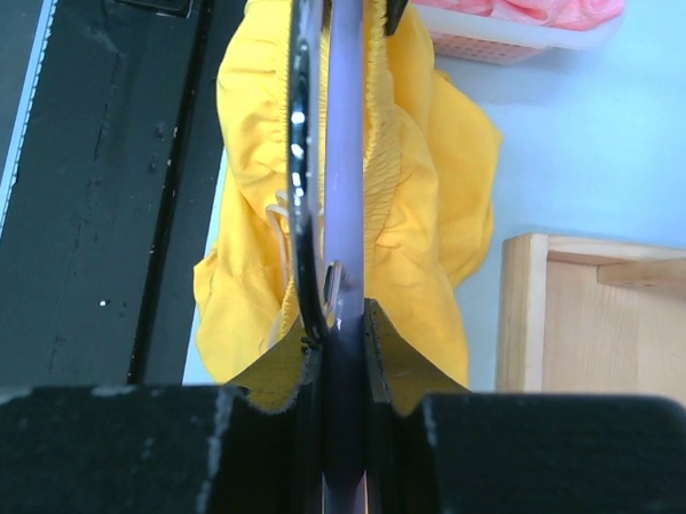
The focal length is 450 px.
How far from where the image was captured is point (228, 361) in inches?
12.71

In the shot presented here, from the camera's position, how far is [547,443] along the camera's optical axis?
3.2 centimetres

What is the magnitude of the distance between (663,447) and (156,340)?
0.397 meters

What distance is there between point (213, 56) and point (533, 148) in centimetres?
31.5

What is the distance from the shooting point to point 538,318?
360 millimetres

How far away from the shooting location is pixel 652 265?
356 mm

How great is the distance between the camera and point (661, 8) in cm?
46.5

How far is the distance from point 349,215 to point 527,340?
283 millimetres

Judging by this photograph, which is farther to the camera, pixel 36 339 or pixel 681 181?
pixel 681 181

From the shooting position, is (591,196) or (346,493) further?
(591,196)

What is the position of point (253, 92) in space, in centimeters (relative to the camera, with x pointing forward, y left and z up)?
(29.6, 5.9, 10.9)

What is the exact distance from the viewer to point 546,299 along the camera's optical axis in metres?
0.411

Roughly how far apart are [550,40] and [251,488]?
374 millimetres

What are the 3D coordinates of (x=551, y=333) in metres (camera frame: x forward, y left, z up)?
(0.408, -0.192, -0.071)

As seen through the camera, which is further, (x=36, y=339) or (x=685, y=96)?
(x=685, y=96)

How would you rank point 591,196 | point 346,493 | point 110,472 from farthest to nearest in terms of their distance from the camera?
point 591,196 → point 346,493 → point 110,472

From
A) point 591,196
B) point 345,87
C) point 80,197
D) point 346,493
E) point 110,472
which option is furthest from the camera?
point 591,196

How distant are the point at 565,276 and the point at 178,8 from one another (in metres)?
0.430

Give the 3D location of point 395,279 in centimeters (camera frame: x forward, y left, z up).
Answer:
(30.8, -3.6, -1.6)

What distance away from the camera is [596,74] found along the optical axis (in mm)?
447

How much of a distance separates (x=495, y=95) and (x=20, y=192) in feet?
1.417

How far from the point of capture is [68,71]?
1.257ft

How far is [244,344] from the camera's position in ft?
1.032
